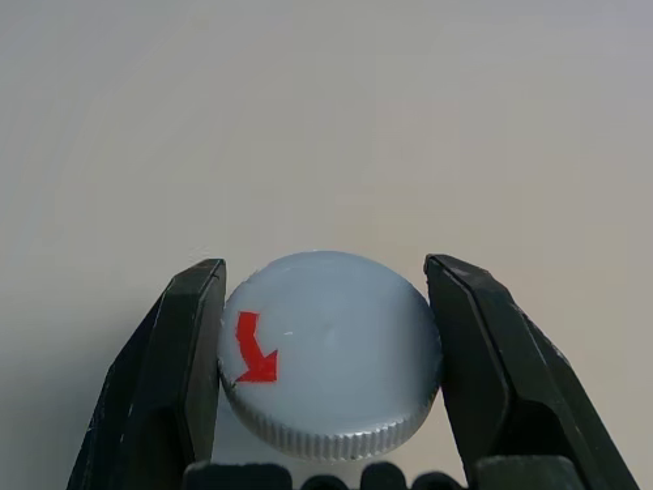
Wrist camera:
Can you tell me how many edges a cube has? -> Twelve edges.
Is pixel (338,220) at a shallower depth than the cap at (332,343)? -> No
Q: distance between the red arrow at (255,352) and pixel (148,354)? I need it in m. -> 0.028 m
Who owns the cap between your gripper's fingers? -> The photo can't tell me that.
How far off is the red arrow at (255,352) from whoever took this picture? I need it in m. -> 0.109 m
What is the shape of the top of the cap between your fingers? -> The top of the cap is round.
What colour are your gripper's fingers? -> They are black.
